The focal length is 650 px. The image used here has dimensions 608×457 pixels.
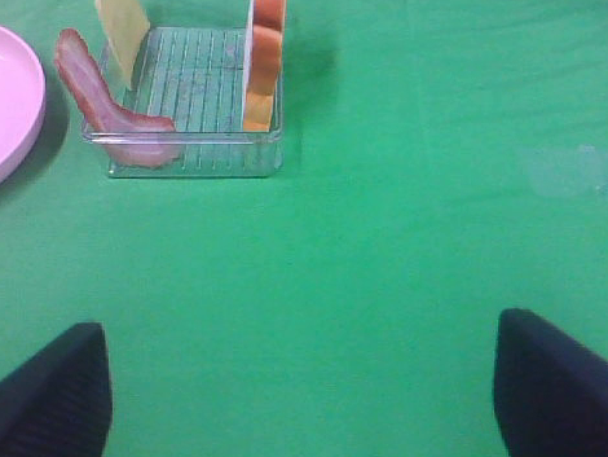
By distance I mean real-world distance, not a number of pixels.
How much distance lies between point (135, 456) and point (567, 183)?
1.093 feet

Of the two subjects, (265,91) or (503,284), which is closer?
(503,284)

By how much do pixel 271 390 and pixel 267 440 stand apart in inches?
1.08

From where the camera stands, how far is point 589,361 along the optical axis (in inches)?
3.87

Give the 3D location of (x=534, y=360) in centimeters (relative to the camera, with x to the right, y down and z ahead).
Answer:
(3.6, 2.1, 10.5)

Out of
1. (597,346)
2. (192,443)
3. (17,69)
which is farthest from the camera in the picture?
(17,69)

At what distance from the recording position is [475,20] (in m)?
0.57

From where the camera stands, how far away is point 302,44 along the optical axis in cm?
54.7

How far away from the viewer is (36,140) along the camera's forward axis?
0.47 meters

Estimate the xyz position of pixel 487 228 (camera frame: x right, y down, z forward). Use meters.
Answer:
(0.122, 0.000, 0.436)

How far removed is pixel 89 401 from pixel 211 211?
13.15 inches

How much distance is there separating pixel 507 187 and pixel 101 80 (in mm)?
293

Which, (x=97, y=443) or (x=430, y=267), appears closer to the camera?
(x=97, y=443)

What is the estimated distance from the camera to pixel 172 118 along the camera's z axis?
0.49 m

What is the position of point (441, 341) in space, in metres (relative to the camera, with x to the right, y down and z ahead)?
(0.081, 0.066, 0.387)

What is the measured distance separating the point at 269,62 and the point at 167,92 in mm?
123

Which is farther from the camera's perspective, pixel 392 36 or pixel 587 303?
pixel 392 36

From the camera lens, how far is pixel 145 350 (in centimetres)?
37.9

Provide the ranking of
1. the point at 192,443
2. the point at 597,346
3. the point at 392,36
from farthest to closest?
the point at 392,36
the point at 597,346
the point at 192,443

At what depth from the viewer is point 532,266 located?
1.377 ft

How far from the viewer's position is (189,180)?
455 mm

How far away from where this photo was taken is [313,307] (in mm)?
398
